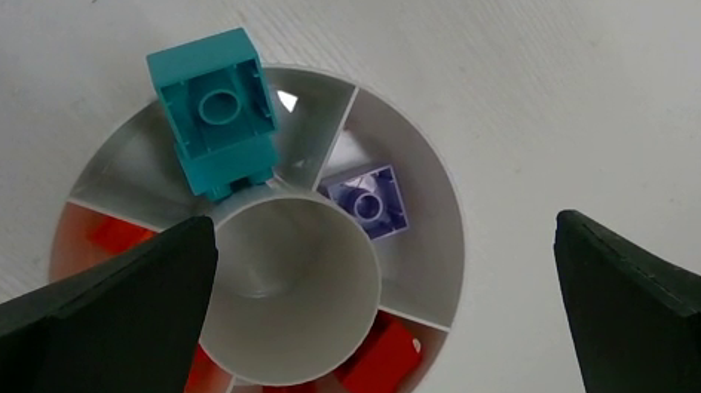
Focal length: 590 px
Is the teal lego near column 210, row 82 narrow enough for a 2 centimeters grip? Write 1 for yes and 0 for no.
0
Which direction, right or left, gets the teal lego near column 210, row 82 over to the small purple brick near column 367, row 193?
right
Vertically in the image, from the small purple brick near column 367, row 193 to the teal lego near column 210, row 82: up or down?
up
